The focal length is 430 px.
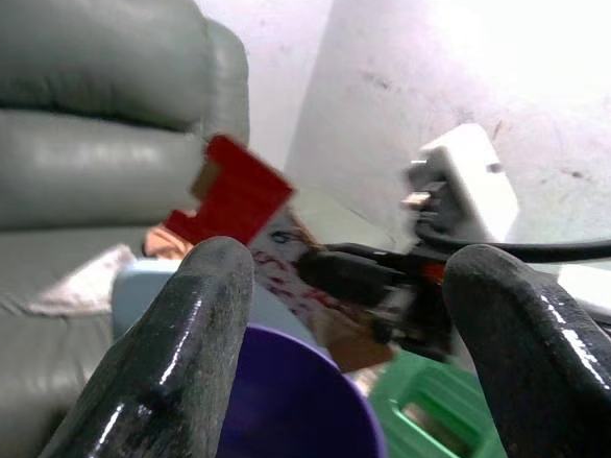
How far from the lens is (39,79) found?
88.3cm

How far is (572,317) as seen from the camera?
2.62 inches

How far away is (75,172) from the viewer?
918mm

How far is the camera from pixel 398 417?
88.1 centimetres

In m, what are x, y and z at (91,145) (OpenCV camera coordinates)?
(-0.470, -0.184, 0.944)

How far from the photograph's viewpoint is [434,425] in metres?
0.887

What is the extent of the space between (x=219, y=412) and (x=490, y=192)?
0.507 ft

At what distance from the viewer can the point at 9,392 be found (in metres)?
0.549

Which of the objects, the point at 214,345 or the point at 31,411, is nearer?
the point at 214,345

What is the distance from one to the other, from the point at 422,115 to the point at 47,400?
110.6 cm

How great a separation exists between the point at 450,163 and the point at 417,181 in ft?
0.057

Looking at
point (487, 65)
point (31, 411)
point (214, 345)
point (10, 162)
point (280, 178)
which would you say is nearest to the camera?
point (214, 345)

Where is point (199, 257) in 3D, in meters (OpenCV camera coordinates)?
(-0.022, 0.006, 0.088)

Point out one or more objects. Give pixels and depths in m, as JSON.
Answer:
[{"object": "red cardboard", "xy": [228, 190], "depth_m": 0.277}]

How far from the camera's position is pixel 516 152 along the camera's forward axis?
1.039 meters

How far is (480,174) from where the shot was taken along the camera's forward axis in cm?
18.6

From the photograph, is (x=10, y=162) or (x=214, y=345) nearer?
(x=214, y=345)

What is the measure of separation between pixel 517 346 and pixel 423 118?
4.097ft
